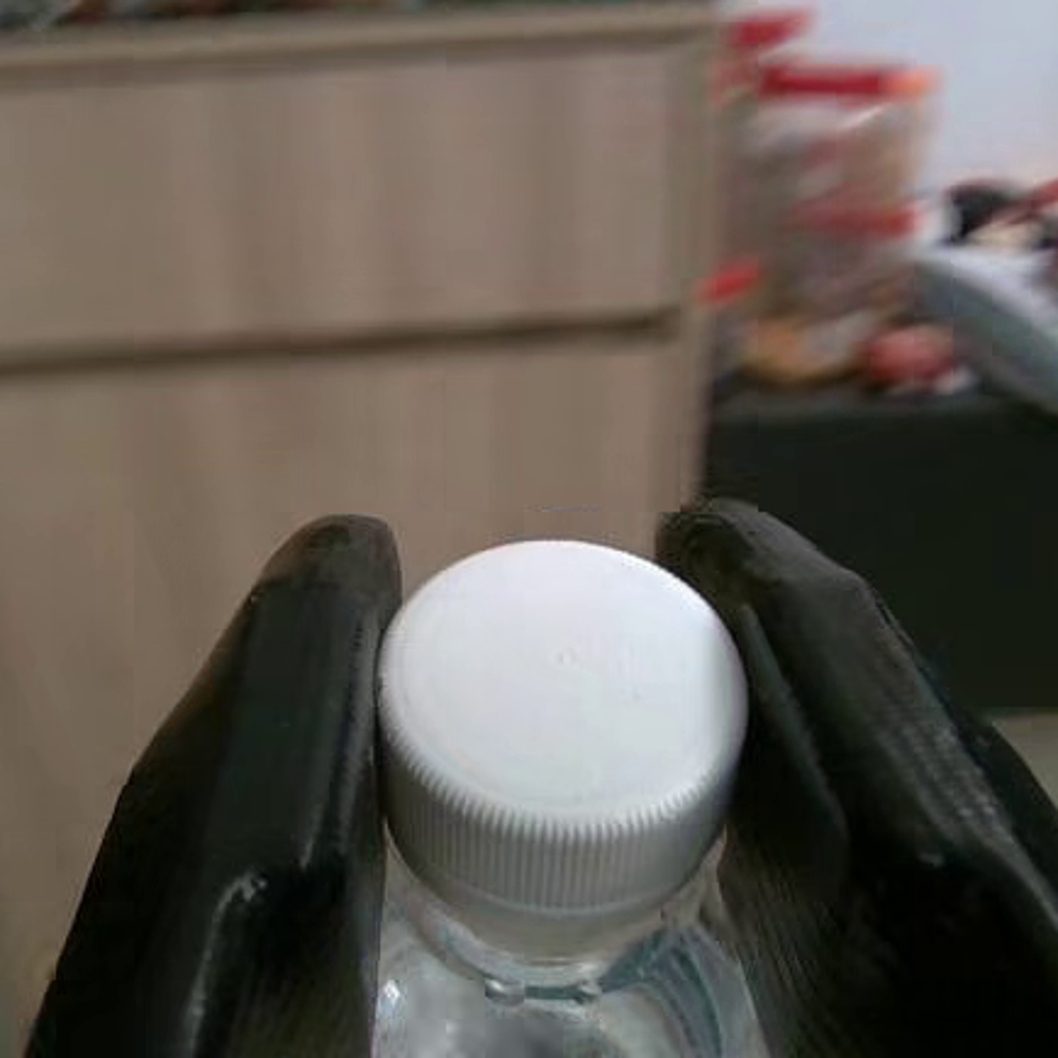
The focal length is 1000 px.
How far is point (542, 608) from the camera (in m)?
0.08
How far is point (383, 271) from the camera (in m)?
0.61
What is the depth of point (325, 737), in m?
0.06
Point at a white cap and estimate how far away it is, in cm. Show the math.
Pixel: (561, 686)
Opposite edges: (563, 542), (563, 934)
Size in pixels = 934 - 542 = 392 px
True size ~ 3.1 cm
Distance from the camera = focal length * true size / size in pixels = 1000 * 3.1 / 392 = 7.9 cm
